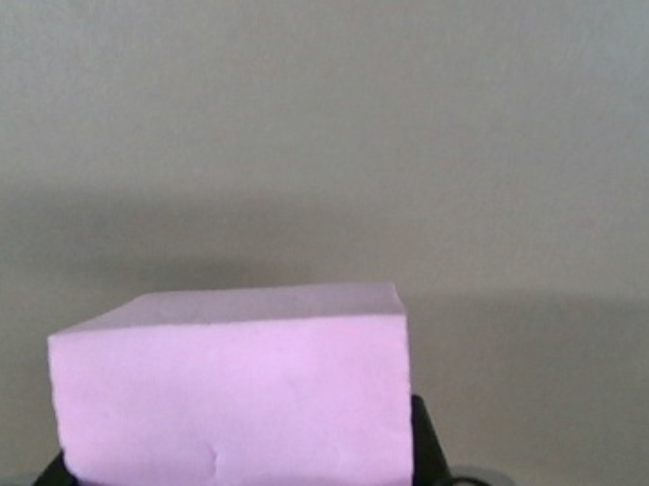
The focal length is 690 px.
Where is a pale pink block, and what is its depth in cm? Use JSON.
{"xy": [236, 438], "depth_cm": 11.0}
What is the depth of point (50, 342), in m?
0.114
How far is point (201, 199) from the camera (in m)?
0.286
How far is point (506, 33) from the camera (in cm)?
26.0
